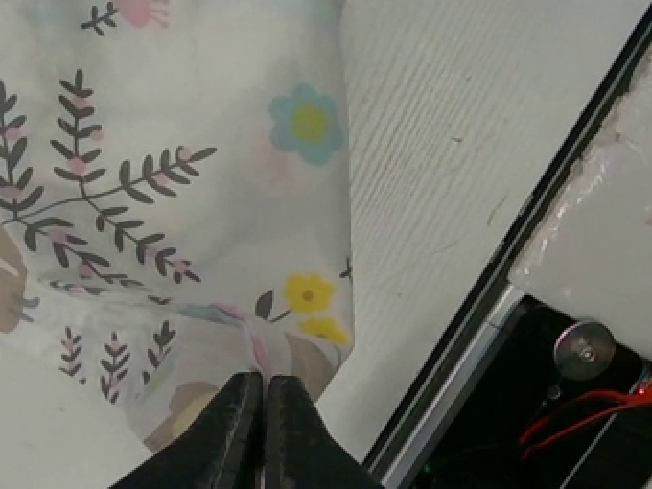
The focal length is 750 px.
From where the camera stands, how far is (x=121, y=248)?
0.842 ft

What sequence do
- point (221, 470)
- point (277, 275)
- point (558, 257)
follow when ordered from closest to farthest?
1. point (221, 470)
2. point (277, 275)
3. point (558, 257)

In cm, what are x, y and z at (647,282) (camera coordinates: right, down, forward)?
(14.7, 1.8, 34.9)

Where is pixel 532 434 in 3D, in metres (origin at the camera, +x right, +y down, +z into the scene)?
(0.102, 0.094, 0.368)

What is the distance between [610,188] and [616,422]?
116 millimetres

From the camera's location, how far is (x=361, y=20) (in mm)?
307

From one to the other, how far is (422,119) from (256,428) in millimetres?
228

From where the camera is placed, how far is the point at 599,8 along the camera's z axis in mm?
316

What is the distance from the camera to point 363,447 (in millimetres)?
359

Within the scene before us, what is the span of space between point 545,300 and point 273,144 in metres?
0.17

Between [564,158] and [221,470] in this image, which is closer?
[221,470]

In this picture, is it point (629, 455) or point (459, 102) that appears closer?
point (459, 102)

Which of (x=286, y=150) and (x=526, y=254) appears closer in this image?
(x=286, y=150)

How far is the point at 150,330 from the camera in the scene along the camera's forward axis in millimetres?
288

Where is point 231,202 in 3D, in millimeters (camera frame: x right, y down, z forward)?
(-31, -13, 244)

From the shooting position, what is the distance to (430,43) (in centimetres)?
31.3

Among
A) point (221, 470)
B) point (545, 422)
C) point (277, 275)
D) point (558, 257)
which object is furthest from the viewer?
point (545, 422)

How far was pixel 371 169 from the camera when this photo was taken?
1.062ft

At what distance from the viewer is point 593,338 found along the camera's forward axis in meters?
0.35

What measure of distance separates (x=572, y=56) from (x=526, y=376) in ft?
0.48

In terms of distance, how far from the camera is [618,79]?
325 millimetres

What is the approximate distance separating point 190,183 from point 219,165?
0.01 metres

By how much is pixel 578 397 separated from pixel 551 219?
0.09m
